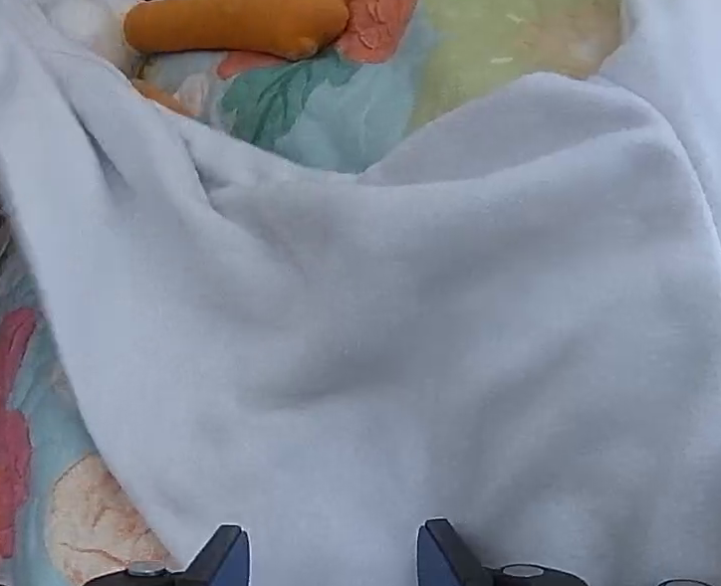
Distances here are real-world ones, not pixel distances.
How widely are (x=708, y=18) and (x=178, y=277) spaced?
0.174 meters

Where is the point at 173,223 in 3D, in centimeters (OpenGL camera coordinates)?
(-6.0, 2.3, -23.5)

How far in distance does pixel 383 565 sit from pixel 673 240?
0.086 m

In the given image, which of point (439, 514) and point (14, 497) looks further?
point (14, 497)

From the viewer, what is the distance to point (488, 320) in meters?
0.160

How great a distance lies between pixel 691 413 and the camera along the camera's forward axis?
0.119 meters

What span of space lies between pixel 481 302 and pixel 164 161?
0.136 meters

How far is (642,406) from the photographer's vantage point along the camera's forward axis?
0.128 meters

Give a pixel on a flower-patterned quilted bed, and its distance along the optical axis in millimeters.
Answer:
(496, 14), 248 millimeters

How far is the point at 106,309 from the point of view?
0.752 feet

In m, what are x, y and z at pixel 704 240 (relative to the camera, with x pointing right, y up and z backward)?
(0.065, 0.011, -0.131)

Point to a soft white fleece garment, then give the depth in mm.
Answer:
(437, 302), 168 mm

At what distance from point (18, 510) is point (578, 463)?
0.203m

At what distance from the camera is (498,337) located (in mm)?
157

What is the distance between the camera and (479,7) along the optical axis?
0.254 m

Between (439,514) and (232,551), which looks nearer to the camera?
(232,551)

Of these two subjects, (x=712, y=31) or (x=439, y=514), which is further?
(x=712, y=31)

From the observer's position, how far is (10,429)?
27.5 centimetres

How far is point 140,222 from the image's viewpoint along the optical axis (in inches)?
9.55
